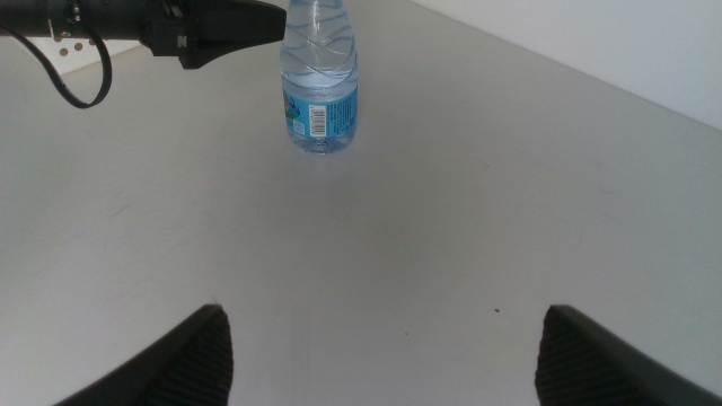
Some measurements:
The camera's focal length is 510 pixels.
How far is it from the fingertips to the bottle at column 319, row 65? Use a full sentence.
The gap between the jaw tips and the bottle at column 319, row 65 is about 320 mm.
